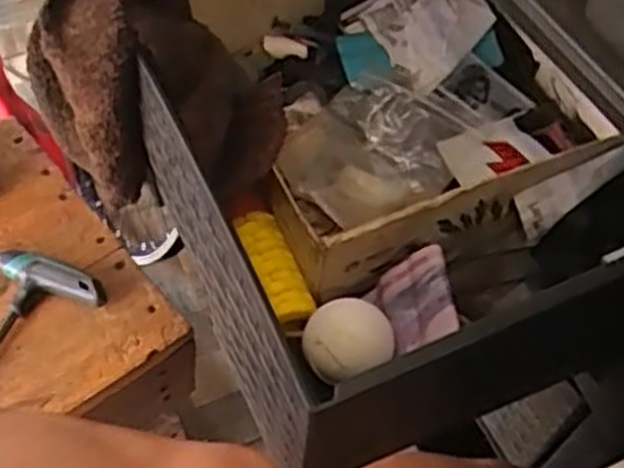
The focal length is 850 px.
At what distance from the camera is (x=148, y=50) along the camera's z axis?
0.406m

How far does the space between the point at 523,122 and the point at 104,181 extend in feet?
0.818

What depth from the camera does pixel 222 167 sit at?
1.385 feet

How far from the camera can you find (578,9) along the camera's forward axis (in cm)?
39.5

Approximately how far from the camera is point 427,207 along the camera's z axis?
0.439 metres

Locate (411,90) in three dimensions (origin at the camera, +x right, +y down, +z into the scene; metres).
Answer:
(0.060, -0.088, 0.528)

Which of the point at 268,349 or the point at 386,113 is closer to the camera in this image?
the point at 268,349

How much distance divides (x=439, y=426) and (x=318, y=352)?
77 mm

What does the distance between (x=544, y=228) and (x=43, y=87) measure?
0.914ft

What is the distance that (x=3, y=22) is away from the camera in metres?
1.526

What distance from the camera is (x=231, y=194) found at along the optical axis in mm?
432

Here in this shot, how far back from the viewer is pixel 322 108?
521 millimetres

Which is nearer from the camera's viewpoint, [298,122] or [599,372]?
[599,372]

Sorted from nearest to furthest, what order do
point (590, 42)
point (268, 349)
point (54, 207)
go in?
point (268, 349), point (590, 42), point (54, 207)

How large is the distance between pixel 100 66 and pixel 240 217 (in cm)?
11.3

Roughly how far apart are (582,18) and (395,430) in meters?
0.204

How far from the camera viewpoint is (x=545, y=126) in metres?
0.520

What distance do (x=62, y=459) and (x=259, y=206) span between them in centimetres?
31.5

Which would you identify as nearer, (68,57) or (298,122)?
(68,57)

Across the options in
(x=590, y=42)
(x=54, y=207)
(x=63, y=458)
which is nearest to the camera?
(x=63, y=458)

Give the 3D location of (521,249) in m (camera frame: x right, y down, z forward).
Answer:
(0.115, 0.009, 0.486)

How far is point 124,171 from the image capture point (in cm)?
44.6

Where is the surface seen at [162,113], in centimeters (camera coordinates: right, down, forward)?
(-7.1, -5.7, 39.6)
